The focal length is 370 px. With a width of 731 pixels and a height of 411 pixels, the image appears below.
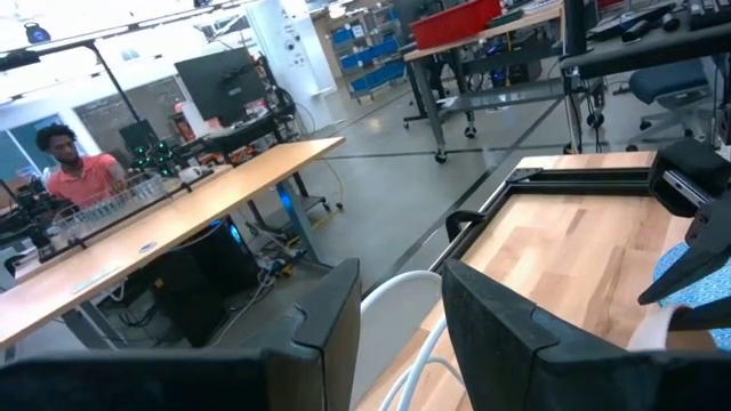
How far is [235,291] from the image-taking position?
2502 millimetres

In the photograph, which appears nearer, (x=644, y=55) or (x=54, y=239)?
(x=644, y=55)

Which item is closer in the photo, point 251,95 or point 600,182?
point 600,182

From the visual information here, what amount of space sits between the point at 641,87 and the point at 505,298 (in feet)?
9.205

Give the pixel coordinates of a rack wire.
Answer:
(404, 276)

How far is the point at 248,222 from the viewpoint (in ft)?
10.696

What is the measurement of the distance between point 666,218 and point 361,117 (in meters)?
5.422

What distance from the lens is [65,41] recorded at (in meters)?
2.513

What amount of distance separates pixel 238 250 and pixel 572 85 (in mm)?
2121

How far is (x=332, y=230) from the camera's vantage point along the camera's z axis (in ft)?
9.644

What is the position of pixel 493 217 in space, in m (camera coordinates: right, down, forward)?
(0.243, 0.016, 0.719)

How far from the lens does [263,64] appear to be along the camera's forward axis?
2.874 meters

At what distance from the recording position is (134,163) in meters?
2.611

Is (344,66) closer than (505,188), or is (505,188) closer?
(505,188)

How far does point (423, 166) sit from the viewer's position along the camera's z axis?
347.0 cm

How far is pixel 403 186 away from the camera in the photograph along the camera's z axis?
3196 millimetres

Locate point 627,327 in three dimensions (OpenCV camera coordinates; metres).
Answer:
(0.299, 0.136, 0.422)

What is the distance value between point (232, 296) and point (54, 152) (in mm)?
1647
